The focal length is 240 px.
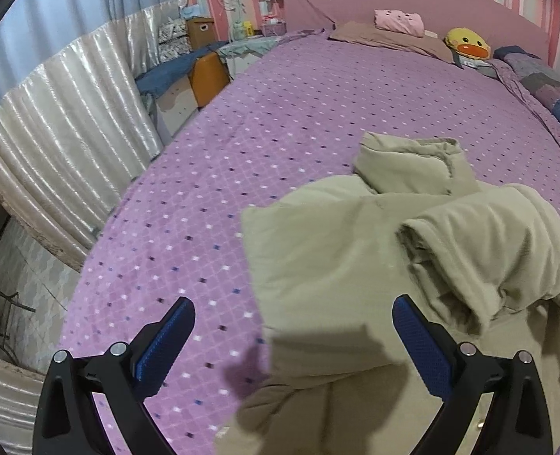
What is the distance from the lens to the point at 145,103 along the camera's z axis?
1.111m

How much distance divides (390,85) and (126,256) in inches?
32.18

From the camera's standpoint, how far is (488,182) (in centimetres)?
34.8

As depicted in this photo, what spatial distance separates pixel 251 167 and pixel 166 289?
259 mm

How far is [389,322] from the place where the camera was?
0.647ft

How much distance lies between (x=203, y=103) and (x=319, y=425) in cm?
187.9

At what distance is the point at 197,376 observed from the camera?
0.240 meters

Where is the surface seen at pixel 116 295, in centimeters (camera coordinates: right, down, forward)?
(-26.5, 10.8, 31.2)

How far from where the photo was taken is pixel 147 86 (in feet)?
3.552

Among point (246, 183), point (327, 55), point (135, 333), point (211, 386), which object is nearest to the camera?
point (211, 386)

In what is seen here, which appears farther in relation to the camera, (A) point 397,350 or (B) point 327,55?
(B) point 327,55

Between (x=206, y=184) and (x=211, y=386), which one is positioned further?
(x=206, y=184)

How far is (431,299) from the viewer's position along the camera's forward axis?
0.195m

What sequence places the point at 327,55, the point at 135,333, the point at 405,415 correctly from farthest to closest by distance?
the point at 327,55 > the point at 135,333 > the point at 405,415

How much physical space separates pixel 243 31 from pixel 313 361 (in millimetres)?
2018

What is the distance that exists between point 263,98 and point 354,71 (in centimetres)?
35.5

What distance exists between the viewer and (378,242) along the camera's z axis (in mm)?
221

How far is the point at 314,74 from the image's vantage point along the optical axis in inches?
26.49

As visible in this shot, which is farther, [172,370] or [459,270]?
[172,370]

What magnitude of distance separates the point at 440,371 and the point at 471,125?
0.700 metres

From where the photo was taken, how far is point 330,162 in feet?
1.380

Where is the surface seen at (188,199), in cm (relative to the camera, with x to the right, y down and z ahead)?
(-16.3, -5.1, 40.6)

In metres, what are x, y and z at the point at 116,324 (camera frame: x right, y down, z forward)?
(-0.253, 0.146, 0.284)
